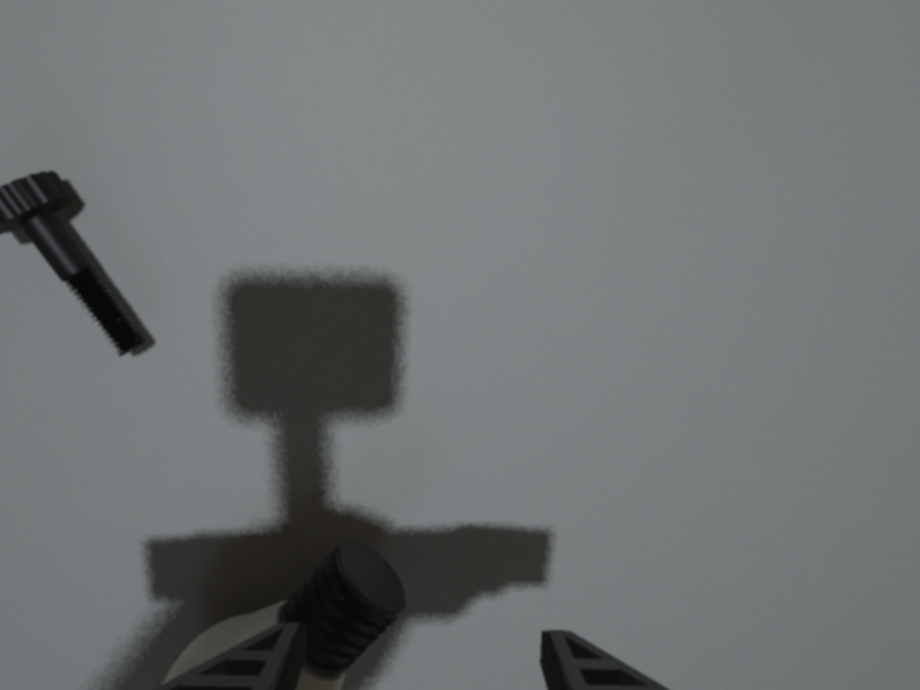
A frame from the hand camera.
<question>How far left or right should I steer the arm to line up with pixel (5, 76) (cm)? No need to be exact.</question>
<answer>My estimate is 10 centimeters left.</answer>
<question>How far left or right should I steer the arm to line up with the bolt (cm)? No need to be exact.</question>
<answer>My estimate is 9 centimeters left.</answer>
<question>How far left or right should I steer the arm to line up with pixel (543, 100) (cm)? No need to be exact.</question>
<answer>My estimate is 3 centimeters right.</answer>
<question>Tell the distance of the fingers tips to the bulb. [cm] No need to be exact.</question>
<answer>Around 5 centimeters, I'd say.</answer>
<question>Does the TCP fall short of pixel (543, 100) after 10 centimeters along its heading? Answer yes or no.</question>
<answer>No.</answer>
